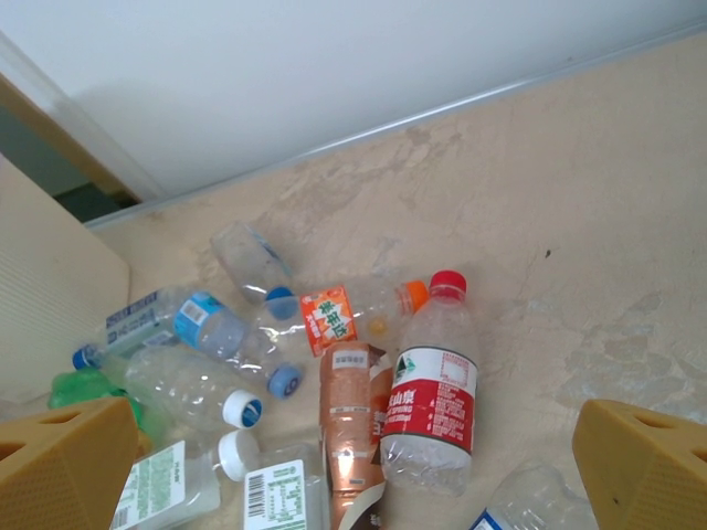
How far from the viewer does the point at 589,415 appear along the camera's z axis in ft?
0.291

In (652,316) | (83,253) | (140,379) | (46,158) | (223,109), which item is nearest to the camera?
(652,316)

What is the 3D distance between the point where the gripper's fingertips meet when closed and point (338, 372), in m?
0.249

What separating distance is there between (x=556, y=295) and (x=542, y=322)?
0.029 m

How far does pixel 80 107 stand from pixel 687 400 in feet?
2.857

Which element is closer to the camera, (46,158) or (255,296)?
(255,296)

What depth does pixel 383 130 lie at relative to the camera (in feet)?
2.027

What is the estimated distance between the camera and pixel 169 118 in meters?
0.719

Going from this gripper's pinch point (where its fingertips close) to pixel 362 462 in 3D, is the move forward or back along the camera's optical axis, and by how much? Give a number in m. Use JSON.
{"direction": "forward", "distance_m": 0.215}

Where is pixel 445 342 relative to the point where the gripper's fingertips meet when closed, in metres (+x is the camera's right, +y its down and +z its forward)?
(0.070, 0.026, 0.230)

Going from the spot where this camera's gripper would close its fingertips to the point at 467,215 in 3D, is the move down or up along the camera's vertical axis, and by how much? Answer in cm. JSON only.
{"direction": "up", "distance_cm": 8.3}

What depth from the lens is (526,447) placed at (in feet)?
1.024

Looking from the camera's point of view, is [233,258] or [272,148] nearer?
[233,258]

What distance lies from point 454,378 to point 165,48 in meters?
0.606

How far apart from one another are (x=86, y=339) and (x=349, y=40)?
1.706 ft

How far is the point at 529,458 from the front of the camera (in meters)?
0.307

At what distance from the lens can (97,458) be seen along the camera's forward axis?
3.25 inches

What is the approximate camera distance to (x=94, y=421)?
0.267 feet

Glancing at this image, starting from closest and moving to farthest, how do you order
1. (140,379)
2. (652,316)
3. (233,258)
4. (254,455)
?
1. (652,316)
2. (254,455)
3. (140,379)
4. (233,258)

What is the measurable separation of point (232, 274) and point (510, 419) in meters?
0.314

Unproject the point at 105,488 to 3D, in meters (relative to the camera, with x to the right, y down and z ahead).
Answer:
(-0.048, 0.045, 0.085)

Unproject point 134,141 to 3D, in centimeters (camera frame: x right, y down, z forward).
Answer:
(-38.3, -21.3, 76.4)

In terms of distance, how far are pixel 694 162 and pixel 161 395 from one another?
534 millimetres

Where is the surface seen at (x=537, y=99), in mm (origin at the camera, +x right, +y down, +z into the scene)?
(223, -194, 516)

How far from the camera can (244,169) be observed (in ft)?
2.603

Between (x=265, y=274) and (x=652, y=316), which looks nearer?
(x=652, y=316)

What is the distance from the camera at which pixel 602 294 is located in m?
0.353
